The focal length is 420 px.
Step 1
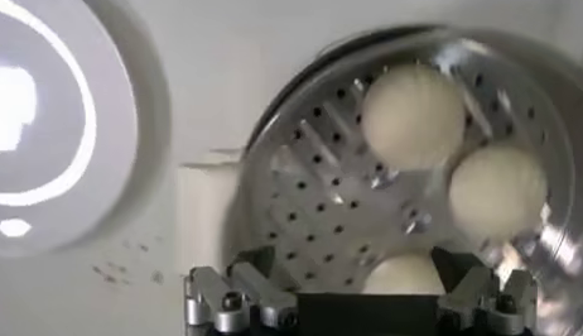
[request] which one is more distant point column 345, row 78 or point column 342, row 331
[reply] Of point column 345, row 78 and point column 342, row 331, the one with the larger depth is point column 345, row 78.
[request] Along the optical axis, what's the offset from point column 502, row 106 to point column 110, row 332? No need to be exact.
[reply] In this image, point column 110, row 332 is behind point column 502, row 106 by roughly 24cm.
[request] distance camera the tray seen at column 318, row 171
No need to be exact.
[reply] From the lens, the tray seen at column 318, row 171 is about 33cm away.
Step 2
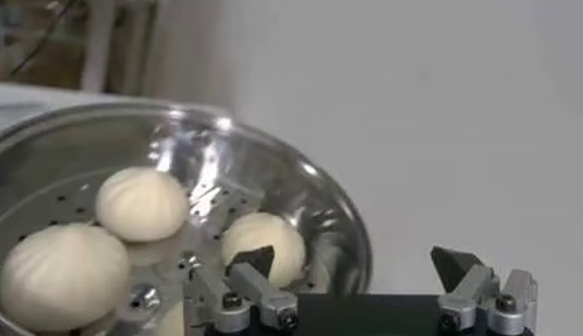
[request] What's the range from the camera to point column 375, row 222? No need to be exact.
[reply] Point column 375, row 222 sits 61cm from the camera.
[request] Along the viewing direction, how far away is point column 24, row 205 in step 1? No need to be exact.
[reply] Looking through the camera, point column 24, row 205 in step 1 is about 49cm away.
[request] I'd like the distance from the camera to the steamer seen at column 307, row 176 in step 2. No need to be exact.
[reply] The distance between the lens and the steamer seen at column 307, row 176 in step 2 is 45cm.
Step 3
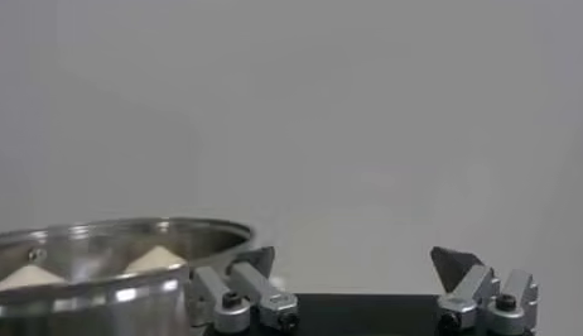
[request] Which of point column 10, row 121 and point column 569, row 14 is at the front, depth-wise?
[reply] Of the two, point column 10, row 121 and point column 569, row 14, the one nearest the camera is point column 569, row 14.
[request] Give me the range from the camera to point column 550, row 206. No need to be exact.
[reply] The scene depth at point column 550, row 206 is 51cm.
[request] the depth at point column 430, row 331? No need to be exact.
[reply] The depth of point column 430, row 331 is 14cm.
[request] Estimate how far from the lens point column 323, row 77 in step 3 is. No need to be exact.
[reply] The range from the camera to point column 323, row 77 in step 3 is 62cm.
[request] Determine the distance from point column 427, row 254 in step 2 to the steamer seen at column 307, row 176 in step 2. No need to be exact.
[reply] Taking depth into account, point column 427, row 254 in step 2 and the steamer seen at column 307, row 176 in step 2 are 20cm apart.
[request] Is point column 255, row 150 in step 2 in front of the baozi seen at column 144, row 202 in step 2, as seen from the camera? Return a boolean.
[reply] false
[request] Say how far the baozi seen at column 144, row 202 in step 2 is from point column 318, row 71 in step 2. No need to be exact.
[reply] Measured in 3D, the distance from the baozi seen at column 144, row 202 in step 2 to point column 318, row 71 in step 2 is 47cm.
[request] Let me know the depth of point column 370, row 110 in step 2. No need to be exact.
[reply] Relative to the camera, point column 370, row 110 in step 2 sits at a depth of 63cm.
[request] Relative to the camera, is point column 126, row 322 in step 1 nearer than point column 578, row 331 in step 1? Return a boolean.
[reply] false
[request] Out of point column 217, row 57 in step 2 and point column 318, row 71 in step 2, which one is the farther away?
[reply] As for point column 217, row 57 in step 2 and point column 318, row 71 in step 2, the farther away is point column 217, row 57 in step 2.
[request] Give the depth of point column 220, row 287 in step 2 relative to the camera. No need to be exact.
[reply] The camera's distance to point column 220, row 287 in step 2 comes out to 16cm.
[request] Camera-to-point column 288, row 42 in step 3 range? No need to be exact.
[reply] Measured from the camera, point column 288, row 42 in step 3 is 64cm away.
